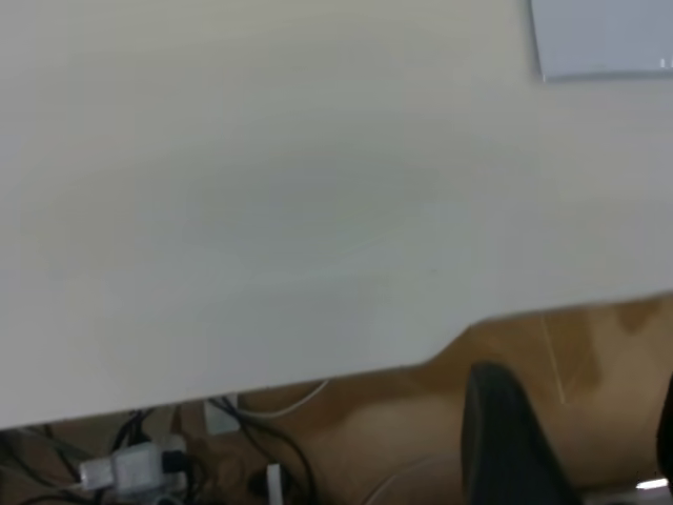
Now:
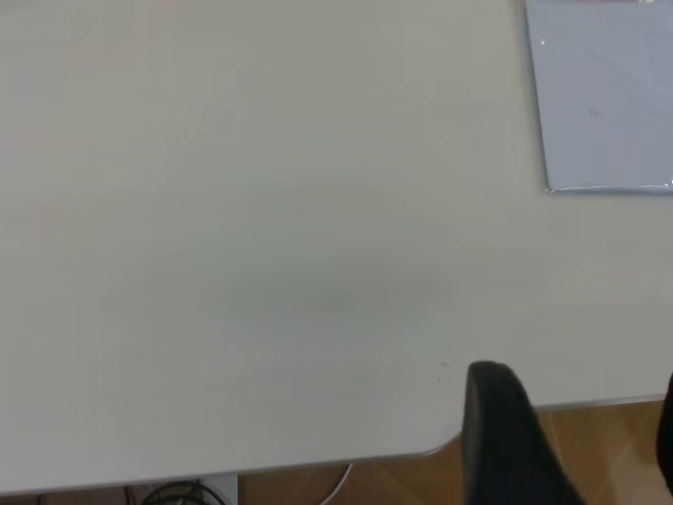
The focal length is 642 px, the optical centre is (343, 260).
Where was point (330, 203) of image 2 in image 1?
[304, 105]
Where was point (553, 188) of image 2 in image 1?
[546, 74]
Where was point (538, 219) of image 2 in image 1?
[530, 110]
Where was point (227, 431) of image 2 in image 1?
[213, 355]
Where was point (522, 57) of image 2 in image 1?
out of view
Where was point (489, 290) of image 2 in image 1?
[478, 193]
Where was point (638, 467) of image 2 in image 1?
[622, 335]
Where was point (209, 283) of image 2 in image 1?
[180, 202]
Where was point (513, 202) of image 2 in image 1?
[503, 92]
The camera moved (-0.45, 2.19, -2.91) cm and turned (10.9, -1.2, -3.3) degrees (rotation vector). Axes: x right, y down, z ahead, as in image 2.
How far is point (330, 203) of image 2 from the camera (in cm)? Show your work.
Same point in image 1: (304, 105)
Lens distortion: small
Corrected for the turn = (304, 105) rotated by (-10.9, 1.2, 3.3) degrees = (324, 229)
Shift in y = 229 - 203 = 26 px
Pixels from centre = 229 - 260 = -31 px
Depth = (focal length * move down - pixels from centre * move ahead) / shift = (642 * 2.19 - (-31) * (-2.91)) / 26 = (1405.98 - 90.21) / 26 = 1315.77 / 26 = 50.6 cm
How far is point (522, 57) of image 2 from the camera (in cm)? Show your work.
Same point in image 1: out of view, so can't triangulate
Depth by eye: about 57.2 cm
